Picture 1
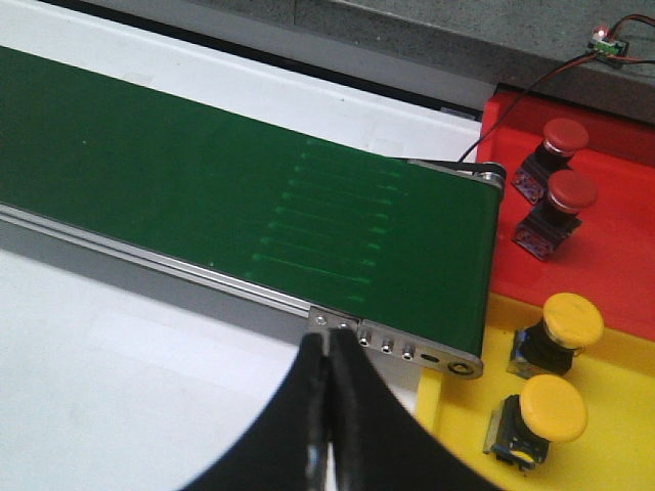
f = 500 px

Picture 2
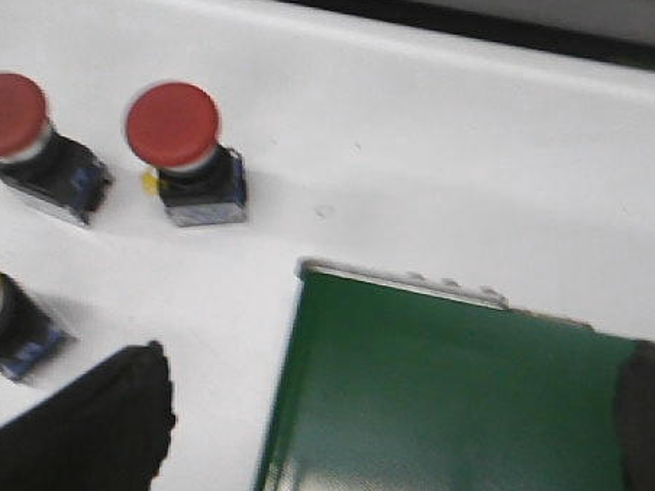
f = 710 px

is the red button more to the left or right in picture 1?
right
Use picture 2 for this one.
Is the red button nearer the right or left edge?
left
